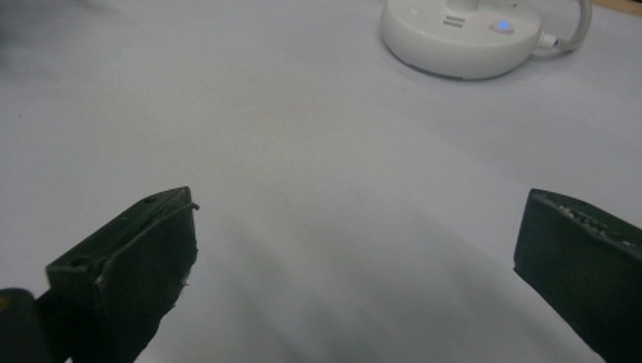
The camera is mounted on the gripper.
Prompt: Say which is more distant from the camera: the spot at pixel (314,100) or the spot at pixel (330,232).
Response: The spot at pixel (314,100).

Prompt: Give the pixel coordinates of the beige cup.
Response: This image doesn't seem to have a beige cup in it.

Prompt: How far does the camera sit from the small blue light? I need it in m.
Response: 0.229 metres.

